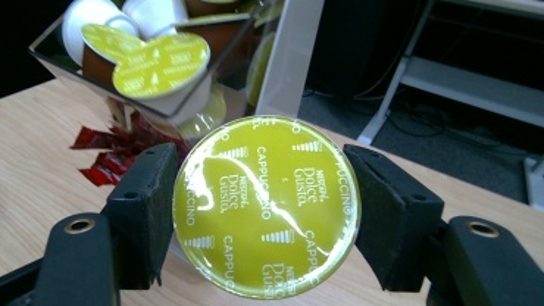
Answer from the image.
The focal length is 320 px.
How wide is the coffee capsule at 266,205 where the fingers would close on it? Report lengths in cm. 4.6 cm
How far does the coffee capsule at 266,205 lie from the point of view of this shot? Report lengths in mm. 76 mm
